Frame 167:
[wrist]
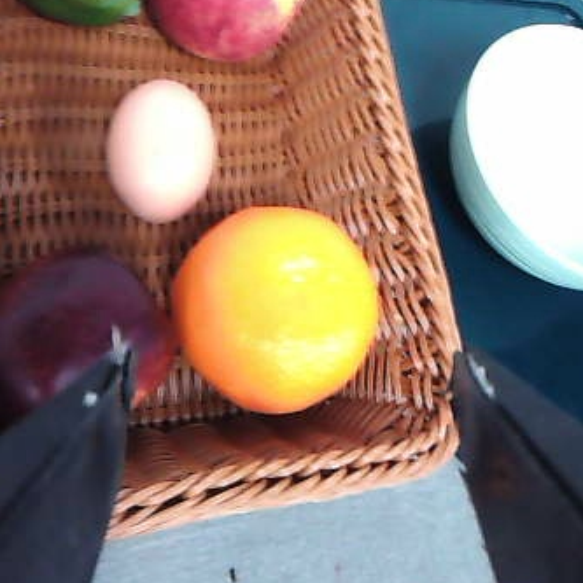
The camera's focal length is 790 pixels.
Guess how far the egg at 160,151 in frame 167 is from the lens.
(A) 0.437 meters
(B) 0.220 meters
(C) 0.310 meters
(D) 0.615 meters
(C) 0.310 meters
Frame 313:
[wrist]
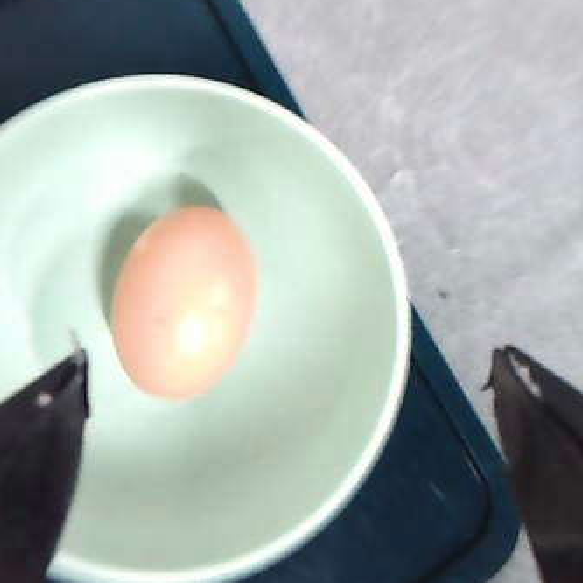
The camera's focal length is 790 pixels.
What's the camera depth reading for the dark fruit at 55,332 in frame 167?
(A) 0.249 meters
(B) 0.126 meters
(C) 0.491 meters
(A) 0.249 meters
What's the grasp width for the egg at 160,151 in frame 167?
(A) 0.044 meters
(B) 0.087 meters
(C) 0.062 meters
(A) 0.044 meters
